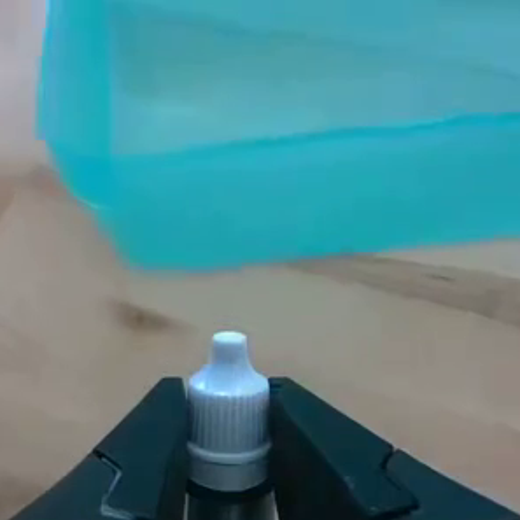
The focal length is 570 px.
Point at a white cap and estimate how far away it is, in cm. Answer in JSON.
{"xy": [230, 443], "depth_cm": 9.7}
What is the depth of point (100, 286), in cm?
19.8
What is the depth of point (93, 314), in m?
0.19
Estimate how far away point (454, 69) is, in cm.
23.0
